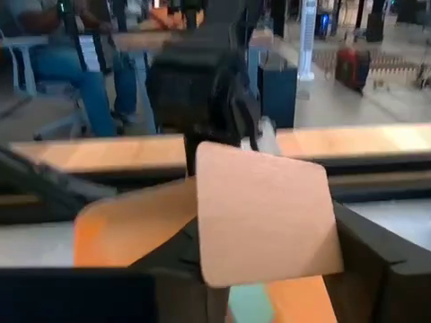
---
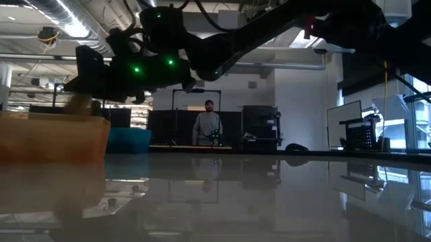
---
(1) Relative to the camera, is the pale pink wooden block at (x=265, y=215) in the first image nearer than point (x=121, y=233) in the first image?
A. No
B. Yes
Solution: B. Yes
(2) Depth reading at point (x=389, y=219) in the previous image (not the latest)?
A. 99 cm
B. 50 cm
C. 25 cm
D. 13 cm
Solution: C. 25 cm
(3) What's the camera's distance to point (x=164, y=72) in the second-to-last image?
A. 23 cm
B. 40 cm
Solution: A. 23 cm
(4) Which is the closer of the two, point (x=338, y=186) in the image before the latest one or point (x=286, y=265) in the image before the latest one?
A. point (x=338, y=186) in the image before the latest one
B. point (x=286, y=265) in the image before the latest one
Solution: B. point (x=286, y=265) in the image before the latest one
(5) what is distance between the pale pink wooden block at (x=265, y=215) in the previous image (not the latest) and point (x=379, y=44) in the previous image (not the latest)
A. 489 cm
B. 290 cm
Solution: A. 489 cm
